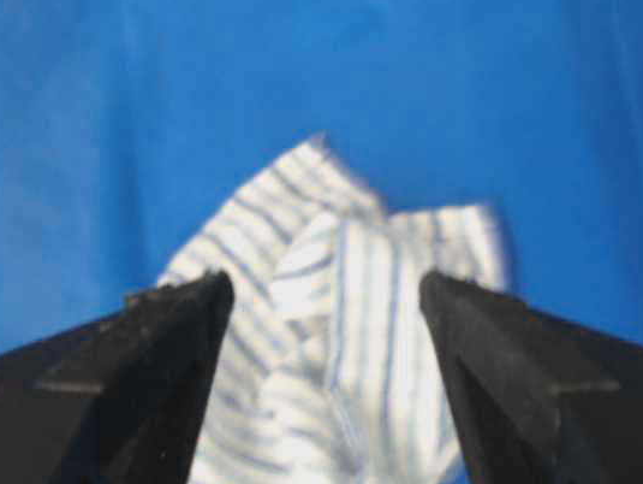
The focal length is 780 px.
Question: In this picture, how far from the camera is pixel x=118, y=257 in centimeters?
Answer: 41.4

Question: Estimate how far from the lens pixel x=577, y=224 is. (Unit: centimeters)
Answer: 42.2

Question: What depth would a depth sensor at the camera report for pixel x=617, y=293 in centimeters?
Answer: 41.3

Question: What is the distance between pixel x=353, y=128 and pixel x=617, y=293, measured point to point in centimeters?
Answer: 16.7

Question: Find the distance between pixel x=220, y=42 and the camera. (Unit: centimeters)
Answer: 44.4

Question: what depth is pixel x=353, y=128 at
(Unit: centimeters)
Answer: 43.4

